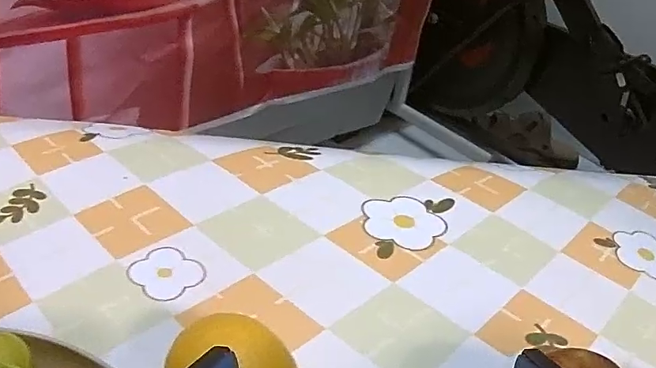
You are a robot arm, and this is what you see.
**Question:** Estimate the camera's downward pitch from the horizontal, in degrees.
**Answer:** 34

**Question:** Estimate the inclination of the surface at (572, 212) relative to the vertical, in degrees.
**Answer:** 90

